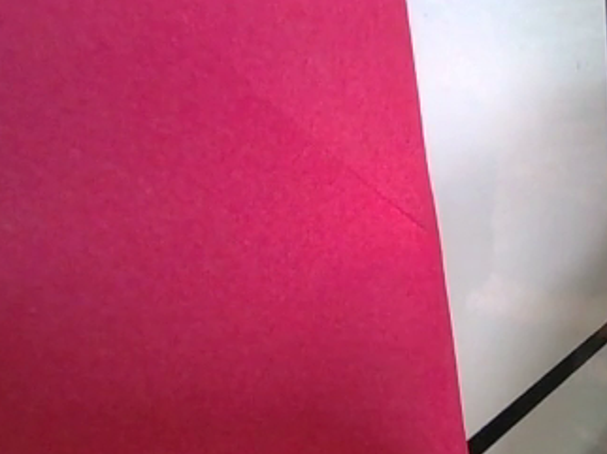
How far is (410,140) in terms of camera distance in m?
0.082

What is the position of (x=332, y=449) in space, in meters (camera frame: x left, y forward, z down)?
(-0.003, 0.078, 0.024)

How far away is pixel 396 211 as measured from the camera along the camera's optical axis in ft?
0.266

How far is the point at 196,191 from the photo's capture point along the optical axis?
0.215 feet

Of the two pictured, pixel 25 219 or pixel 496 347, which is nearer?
pixel 25 219

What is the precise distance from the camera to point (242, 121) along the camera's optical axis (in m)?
0.068

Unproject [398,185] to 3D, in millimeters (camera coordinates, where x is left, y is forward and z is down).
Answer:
(-10, 81, -4)

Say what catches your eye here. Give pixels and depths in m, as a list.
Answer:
- paper (119, 230): 0.062 m

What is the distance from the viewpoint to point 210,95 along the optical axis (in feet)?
0.216

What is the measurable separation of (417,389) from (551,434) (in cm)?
4.1

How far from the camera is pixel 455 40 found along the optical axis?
0.089 metres

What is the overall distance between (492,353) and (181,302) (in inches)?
2.02

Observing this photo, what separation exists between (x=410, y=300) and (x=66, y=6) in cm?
4.5

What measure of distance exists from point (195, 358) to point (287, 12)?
32 millimetres

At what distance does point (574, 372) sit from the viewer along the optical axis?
0.380ft

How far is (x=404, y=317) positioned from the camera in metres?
0.083

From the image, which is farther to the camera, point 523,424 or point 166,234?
point 523,424

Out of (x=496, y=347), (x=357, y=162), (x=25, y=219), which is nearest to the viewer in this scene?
(x=25, y=219)
